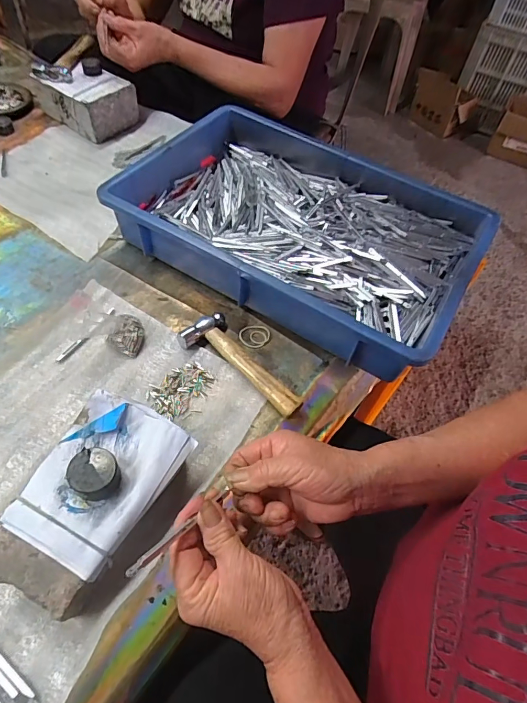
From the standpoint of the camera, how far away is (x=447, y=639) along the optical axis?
0.242 metres

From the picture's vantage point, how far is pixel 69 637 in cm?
29.4

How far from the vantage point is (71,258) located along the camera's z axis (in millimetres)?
529

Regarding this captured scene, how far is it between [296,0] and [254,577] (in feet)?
3.308

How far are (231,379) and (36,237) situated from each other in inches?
13.20

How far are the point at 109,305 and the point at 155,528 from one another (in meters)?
0.267

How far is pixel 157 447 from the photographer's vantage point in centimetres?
35.4

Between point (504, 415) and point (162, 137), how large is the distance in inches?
25.28

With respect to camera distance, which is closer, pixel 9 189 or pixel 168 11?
pixel 9 189

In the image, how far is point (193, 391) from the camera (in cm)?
43.9

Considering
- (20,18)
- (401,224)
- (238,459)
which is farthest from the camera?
(20,18)

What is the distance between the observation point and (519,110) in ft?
4.930

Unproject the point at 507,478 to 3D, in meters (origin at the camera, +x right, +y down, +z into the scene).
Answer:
(0.153, 0.082, 0.261)

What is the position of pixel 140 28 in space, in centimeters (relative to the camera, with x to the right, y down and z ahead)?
(-18.8, -48.0, 63.6)

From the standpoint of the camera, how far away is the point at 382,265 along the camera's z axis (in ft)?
1.634

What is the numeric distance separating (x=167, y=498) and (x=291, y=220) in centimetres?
38.0

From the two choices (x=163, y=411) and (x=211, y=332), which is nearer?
(x=163, y=411)

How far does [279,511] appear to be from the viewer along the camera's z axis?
0.302 m

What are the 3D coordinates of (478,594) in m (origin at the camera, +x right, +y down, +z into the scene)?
(0.125, 0.144, 0.238)

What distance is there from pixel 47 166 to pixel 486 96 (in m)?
1.582

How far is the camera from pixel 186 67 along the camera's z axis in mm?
697

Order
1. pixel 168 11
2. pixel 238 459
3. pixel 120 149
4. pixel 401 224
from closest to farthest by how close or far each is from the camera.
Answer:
pixel 238 459 → pixel 401 224 → pixel 120 149 → pixel 168 11

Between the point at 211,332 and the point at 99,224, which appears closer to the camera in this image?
the point at 211,332
